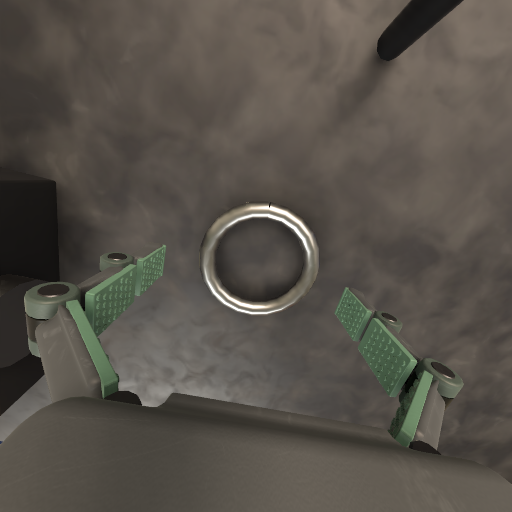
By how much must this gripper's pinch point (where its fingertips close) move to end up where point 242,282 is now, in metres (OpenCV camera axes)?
(-0.013, 0.008, 0.056)

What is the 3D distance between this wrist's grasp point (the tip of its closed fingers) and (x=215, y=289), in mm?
57

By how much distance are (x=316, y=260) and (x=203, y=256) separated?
0.103 m

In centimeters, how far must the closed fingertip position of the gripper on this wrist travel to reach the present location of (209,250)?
5.6

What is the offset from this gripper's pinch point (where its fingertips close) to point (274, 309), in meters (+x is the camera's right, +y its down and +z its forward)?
(0.019, 0.034, 0.049)

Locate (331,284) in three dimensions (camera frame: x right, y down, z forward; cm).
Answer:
(7.8, 2.9, 22.8)

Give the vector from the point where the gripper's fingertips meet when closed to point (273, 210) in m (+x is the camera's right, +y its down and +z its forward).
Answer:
(0.015, -0.058, 0.017)

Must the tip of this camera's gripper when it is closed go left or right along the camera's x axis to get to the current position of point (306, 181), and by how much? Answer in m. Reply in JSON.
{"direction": "right", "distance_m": 0.045}

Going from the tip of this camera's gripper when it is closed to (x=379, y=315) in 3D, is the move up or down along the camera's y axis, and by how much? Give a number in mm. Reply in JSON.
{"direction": "down", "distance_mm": 18}

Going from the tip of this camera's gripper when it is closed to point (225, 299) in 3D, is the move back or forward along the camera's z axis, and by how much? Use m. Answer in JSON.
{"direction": "forward", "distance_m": 0.045}

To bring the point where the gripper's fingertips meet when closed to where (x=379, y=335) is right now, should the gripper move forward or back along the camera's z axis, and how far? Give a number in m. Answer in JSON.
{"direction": "back", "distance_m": 0.044}

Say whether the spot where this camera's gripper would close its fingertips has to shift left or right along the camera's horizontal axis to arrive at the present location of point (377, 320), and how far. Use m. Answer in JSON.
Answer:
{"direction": "right", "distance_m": 0.073}

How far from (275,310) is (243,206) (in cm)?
10.6

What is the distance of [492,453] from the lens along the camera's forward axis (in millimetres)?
321

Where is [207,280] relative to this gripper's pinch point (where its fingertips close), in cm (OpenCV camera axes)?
(-4.5, 0.4, 3.8)

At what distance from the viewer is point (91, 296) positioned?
0.294 ft

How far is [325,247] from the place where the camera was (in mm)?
214

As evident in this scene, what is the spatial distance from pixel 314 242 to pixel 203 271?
0.345 ft

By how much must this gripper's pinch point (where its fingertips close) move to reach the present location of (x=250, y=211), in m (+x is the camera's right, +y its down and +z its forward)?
(-0.004, -0.057, 0.017)

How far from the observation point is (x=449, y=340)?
0.253 metres
